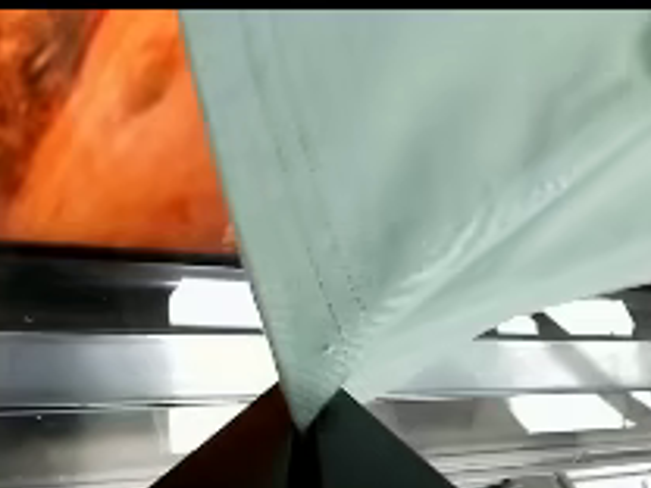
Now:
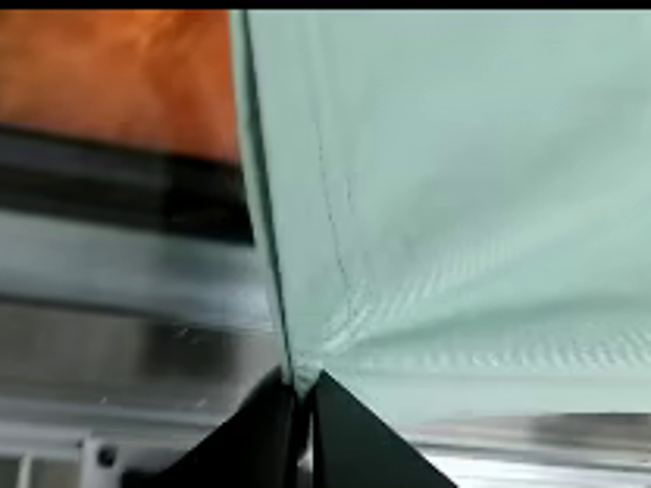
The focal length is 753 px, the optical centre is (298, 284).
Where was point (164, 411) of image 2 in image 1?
[29, 484]
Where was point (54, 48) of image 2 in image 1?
out of view
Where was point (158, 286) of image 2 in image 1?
[14, 377]
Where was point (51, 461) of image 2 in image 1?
out of view
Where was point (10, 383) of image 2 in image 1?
out of view
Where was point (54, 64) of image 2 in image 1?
out of view
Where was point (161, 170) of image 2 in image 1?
[9, 273]
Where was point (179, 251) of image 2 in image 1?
[35, 344]
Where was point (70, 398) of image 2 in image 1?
out of view
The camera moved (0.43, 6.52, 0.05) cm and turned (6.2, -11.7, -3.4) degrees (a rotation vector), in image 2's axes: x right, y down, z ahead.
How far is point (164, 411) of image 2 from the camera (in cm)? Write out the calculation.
Match in image 1: (29, 484)
Lens distortion: small
Corrected for the turn = (29, 484) rotated by (-6.2, 11.7, 3.4) degrees = (173, 550)
Shift in y = 550 - 411 = 139 px
Pixels from centre = 550 - 284 = 266 px
Depth = (focal length * move down - pixels from centre * move ahead) / shift = (753 * 6.52 - 266 * 0.05) / 139 = (4909.56 - 13.3) / 139 = 4896.26 / 139 = 35.2 cm
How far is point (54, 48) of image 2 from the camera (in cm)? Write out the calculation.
Match in image 1: out of view, so can't triangulate
Estimated depth: about 25.6 cm
